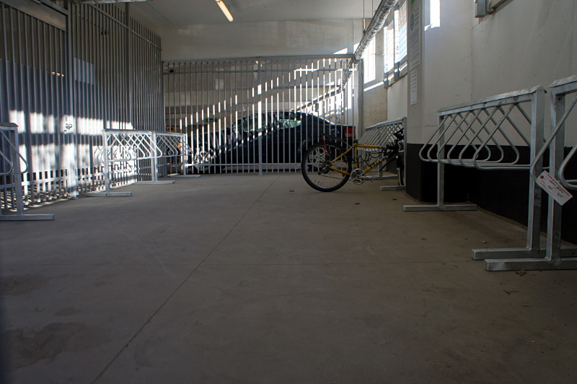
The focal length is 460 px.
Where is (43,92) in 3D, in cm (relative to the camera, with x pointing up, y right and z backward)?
(132, -325, -611)

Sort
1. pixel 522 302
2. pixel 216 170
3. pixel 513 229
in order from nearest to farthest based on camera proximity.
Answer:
pixel 522 302, pixel 513 229, pixel 216 170

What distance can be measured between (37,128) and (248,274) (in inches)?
181

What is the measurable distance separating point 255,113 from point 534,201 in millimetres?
10177

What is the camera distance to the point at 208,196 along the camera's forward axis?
21.5ft

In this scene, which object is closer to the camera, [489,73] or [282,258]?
[282,258]

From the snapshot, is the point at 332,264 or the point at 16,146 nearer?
the point at 332,264

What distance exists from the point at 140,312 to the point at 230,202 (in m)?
3.75

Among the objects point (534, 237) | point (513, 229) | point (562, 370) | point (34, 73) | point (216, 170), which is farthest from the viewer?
point (216, 170)

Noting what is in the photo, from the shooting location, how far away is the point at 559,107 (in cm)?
253

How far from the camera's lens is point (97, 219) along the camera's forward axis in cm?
477

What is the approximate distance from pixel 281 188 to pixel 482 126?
443cm

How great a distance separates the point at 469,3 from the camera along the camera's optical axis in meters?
5.08

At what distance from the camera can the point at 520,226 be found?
3.90m

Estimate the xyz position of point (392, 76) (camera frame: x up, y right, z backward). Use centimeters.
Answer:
(249, 224, -992)

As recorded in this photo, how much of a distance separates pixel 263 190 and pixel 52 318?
518 cm

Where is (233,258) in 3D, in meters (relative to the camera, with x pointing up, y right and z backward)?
(-0.44, -0.37, -3.07)

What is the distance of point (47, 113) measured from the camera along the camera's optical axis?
20.1 feet

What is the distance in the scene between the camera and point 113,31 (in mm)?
8266

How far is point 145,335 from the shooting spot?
74.6 inches

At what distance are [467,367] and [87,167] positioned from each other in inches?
273

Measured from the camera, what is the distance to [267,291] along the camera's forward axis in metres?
2.40

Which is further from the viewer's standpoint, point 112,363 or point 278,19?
point 278,19
